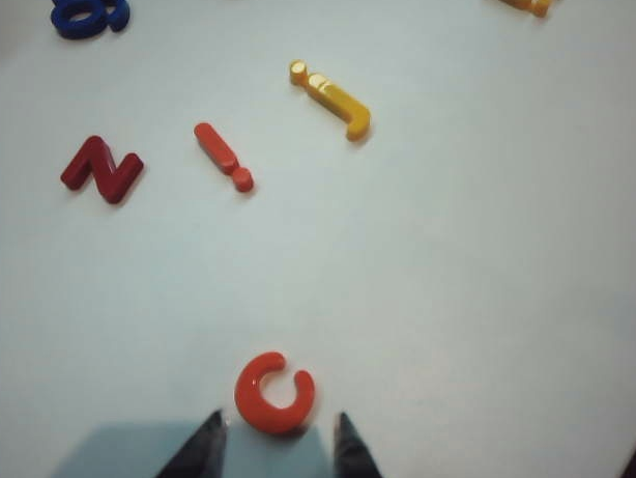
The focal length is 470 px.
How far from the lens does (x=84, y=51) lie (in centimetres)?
20.2

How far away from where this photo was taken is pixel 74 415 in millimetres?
146

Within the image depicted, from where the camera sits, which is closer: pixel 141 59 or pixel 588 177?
pixel 588 177

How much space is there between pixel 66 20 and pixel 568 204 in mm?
218

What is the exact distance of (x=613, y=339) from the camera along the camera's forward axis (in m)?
0.149

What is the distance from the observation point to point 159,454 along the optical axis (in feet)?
0.461

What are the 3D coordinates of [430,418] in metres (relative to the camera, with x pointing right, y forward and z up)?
(0.034, 0.142, -0.054)

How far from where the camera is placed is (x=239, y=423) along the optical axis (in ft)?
0.470

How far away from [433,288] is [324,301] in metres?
0.037

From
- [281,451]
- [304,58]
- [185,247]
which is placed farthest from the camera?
[304,58]

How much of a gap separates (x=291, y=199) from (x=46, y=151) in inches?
3.82

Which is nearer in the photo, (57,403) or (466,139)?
(57,403)

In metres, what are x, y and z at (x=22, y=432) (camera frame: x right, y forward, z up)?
(-0.090, 0.144, -0.059)

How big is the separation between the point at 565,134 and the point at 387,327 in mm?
102

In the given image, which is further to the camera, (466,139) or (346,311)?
(466,139)

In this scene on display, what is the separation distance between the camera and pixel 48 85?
19.6 centimetres

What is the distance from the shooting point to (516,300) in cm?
15.5

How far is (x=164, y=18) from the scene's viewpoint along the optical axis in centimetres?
20.8

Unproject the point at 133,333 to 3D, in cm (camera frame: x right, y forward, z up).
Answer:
(-6.0, 15.5, -3.1)

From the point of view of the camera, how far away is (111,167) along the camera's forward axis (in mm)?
174

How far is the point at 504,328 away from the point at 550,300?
1.9 centimetres

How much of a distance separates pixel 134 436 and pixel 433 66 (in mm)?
173

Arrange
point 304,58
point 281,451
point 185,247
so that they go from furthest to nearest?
point 304,58 → point 185,247 → point 281,451
